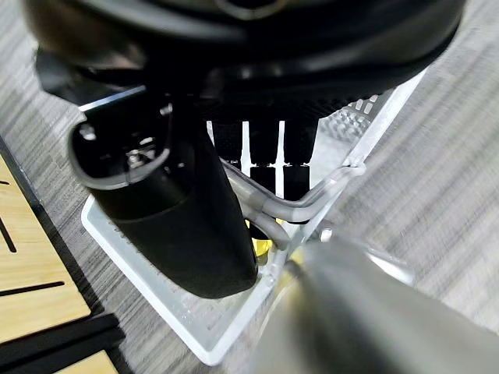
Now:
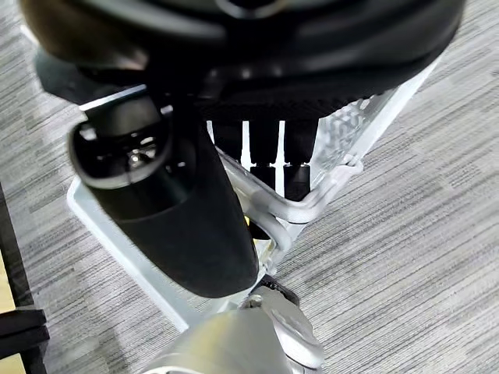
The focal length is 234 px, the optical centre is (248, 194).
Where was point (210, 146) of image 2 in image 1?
on the gripper
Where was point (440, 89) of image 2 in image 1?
hidden
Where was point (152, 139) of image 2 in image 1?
on the gripper
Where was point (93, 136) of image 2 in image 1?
on the gripper
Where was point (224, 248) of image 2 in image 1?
on the gripper
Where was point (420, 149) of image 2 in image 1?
hidden
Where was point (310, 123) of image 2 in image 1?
on the gripper
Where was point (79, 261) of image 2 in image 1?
hidden
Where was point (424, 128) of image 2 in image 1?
hidden
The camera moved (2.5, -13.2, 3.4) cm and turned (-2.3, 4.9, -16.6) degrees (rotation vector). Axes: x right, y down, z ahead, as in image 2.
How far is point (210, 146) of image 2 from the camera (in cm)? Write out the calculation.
In image 1: it moves with the camera, so can't triangulate
Estimated depth ≈ 5.9 cm
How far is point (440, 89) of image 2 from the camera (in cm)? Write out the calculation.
In image 1: hidden, so can't triangulate
Estimated depth ≈ 61.9 cm
